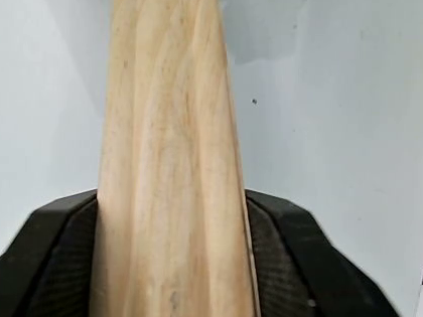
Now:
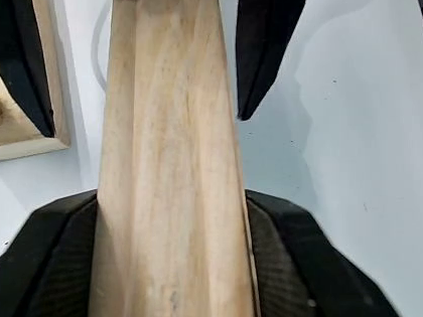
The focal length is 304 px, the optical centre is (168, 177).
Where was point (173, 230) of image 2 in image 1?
moved
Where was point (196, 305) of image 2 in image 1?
moved
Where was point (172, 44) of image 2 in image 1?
moved
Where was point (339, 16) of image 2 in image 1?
out of view
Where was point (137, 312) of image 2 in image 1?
moved
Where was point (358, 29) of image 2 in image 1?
out of view
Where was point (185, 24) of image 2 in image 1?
moved
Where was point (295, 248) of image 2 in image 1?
on the gripper
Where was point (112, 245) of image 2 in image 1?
moved
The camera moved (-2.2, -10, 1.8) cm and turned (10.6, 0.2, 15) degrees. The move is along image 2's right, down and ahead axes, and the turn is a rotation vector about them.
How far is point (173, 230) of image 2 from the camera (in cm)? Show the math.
In image 1: it moved, so can't triangulate
Depth ~ 8.1 cm
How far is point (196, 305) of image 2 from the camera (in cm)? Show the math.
In image 1: it moved, so can't triangulate
Depth ~ 7.3 cm
